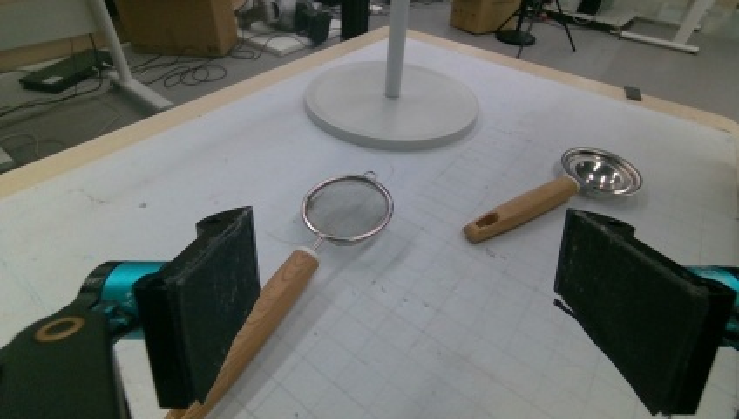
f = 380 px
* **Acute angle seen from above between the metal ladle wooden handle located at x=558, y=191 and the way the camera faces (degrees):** 57
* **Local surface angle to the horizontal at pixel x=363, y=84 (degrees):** 1
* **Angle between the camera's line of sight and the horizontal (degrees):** 42
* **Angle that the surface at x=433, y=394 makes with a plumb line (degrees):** 90
